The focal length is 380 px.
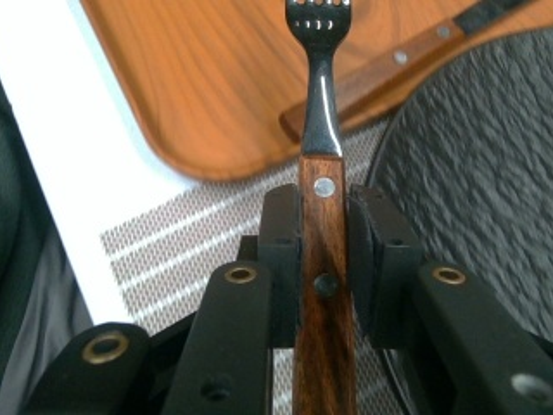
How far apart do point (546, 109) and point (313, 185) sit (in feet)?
0.412

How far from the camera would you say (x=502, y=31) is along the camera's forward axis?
0.180 meters

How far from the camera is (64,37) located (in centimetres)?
18.2

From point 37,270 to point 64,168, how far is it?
124 millimetres

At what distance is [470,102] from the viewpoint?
0.495 feet

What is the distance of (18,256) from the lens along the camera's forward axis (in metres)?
0.245

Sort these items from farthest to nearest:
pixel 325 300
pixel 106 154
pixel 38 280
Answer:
1. pixel 38 280
2. pixel 106 154
3. pixel 325 300

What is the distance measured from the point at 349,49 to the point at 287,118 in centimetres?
5.5

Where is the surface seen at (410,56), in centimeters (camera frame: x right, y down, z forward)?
(6.0, -6.8, 16.5)

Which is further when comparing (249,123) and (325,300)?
(249,123)

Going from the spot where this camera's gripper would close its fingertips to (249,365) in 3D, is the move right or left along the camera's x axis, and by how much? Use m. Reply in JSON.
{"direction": "left", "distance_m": 0.018}

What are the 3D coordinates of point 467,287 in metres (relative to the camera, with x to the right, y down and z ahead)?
(0.034, 0.014, 0.065)

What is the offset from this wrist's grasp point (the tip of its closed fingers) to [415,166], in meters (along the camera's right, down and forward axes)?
(0.039, -0.022, 0.029)

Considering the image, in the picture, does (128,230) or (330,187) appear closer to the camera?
(330,187)

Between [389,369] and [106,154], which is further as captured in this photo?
[106,154]

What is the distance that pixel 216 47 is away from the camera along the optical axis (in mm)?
179

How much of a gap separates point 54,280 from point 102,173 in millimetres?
126

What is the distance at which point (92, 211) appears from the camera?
15.5 cm

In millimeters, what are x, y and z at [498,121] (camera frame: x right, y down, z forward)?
(92, -36, 151)

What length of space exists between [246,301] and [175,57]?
0.486ft

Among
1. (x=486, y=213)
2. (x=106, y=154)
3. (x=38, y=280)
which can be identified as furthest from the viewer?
(x=38, y=280)

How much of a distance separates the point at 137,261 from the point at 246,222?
0.148 ft

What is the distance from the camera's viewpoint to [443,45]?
0.168 meters

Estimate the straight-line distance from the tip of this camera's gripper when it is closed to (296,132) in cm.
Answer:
5.6

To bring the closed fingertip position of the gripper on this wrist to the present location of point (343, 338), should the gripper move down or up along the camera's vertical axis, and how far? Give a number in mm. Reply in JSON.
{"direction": "down", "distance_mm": 24}

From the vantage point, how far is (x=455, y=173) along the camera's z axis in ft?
0.473

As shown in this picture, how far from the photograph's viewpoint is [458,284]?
66 mm
